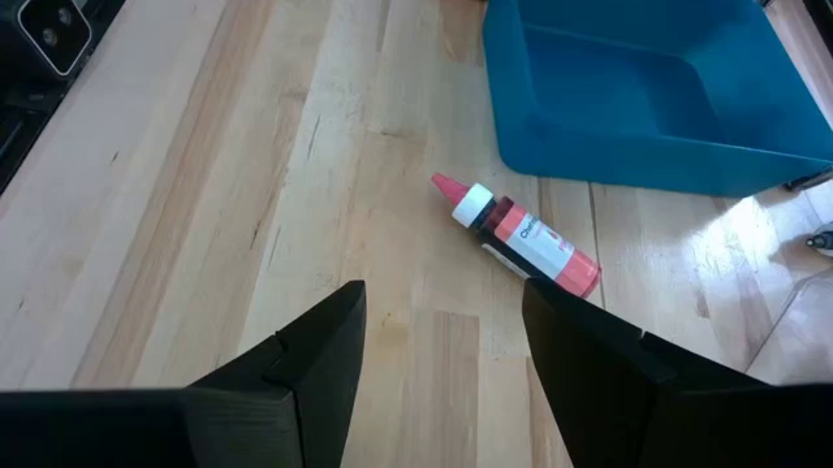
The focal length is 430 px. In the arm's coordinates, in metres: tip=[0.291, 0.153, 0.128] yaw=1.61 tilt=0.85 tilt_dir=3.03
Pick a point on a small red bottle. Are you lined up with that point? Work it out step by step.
Small red bottle: pixel (522, 241)
Spot straight below the gripper: (393, 381)
Error right in the image ≈ 0.072 m
Error up in the image ≈ 0.077 m
Image right, in the arm's axes = (cos(yaw), sin(yaw)) = (cos(1.61), sin(1.61)) = (-0.039, 0.999)
Image up, in the arm's axes = (-sin(yaw), cos(yaw)) = (-0.999, -0.039)
Move = error right · image right + error up · image up = 0.072 · (-0.039, 0.999) + 0.077 · (-0.999, -0.039) = (-0.080, 0.069) m
Target = tip + move = (0.291, 0.153) + (-0.080, 0.069) = (0.211, 0.222) m
Distance to move = √((-0.080)² + 0.069²) = 0.106 m
Lined up (within 0.02 m)? 0.106 ≥ 0.02, so no
